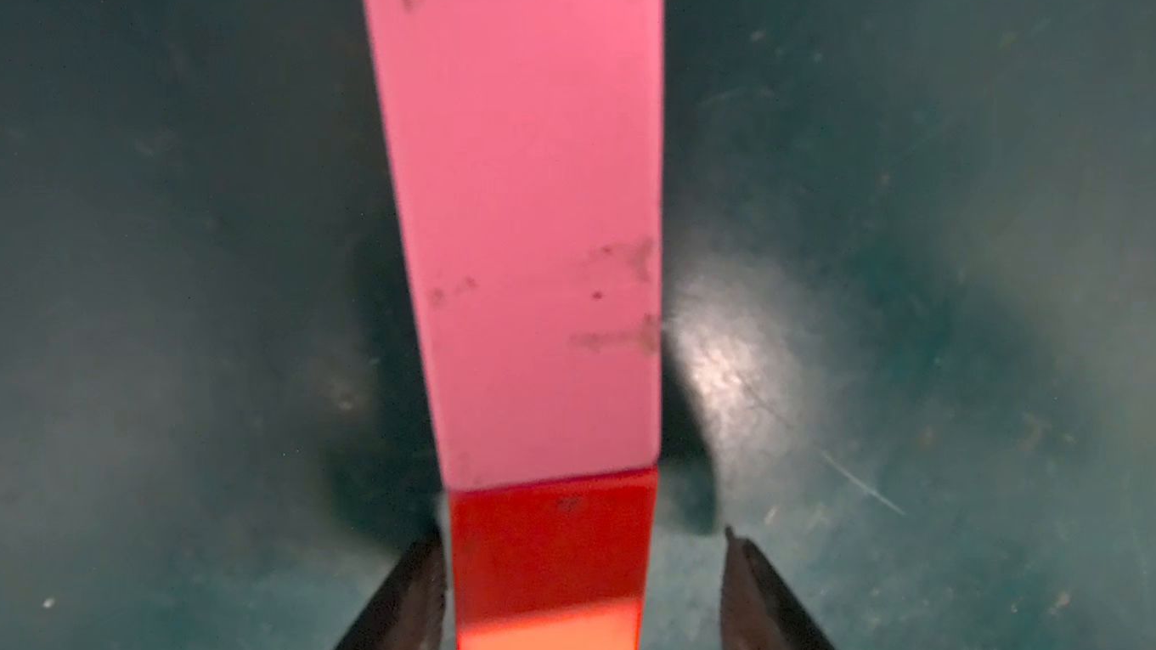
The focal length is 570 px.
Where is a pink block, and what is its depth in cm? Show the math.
Location: (501, 315)
Opposite edges: (399, 214), (660, 198)
Span in the image = √((660 - 399)² + (214 - 198)²) = 261 px
Physical span ≈ 2.7 cm
Distance from the camera = focal length × physical span / span in the image = 570 × 2.7 / 261 = 5.9 cm
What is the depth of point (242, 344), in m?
0.075
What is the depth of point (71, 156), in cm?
6.5
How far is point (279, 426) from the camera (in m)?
0.079
